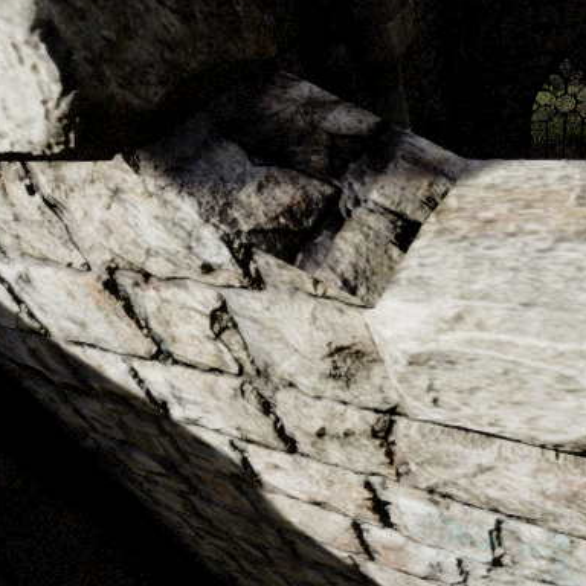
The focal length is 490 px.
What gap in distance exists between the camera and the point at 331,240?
1.27 metres

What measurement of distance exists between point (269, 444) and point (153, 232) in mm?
1096

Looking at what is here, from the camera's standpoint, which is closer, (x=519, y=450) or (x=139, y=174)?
(x=139, y=174)

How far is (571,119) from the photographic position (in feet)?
46.4

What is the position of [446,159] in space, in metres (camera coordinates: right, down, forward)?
(0.51, -0.45, 1.54)

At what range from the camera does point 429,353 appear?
1146 millimetres

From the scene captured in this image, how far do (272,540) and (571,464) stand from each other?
229cm

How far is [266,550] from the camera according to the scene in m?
3.34

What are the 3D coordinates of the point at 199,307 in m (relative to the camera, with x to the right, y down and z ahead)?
(-0.28, 0.04, 1.55)

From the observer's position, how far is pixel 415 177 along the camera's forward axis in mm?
1458

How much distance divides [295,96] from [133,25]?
576 millimetres

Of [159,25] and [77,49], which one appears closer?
[77,49]

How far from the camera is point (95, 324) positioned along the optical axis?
199cm

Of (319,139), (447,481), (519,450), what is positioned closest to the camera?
(519,450)

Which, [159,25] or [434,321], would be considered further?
[159,25]

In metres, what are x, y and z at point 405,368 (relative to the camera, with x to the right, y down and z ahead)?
(0.29, 0.19, 1.24)

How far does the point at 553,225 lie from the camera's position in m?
1.19

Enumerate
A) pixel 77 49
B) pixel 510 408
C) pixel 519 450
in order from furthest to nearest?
pixel 519 450 > pixel 510 408 > pixel 77 49

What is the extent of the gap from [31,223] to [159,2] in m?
0.83

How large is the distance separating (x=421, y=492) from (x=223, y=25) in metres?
1.68

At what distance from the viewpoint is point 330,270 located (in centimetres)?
121

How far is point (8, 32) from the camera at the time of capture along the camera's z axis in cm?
103

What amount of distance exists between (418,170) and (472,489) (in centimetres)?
105
